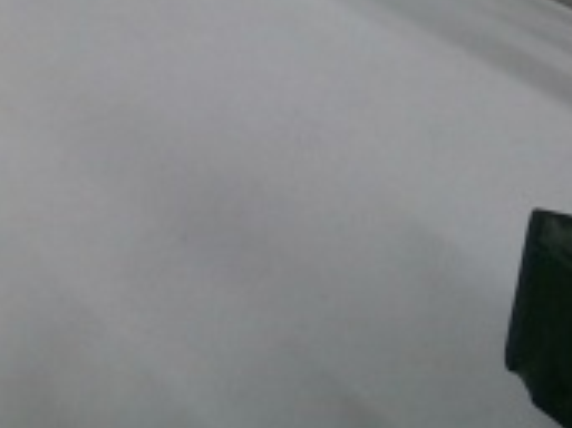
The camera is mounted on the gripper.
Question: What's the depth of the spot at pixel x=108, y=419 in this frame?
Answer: 4.8 inches

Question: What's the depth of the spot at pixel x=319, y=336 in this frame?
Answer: 5.3 inches

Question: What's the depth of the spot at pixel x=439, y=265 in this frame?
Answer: 5.8 inches

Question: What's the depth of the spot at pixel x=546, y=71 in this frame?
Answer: 7.1 inches

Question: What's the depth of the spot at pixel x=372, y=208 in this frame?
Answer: 6.0 inches

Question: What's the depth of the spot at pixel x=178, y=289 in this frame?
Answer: 5.4 inches

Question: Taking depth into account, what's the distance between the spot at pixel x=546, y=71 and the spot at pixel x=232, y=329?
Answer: 3.9 inches

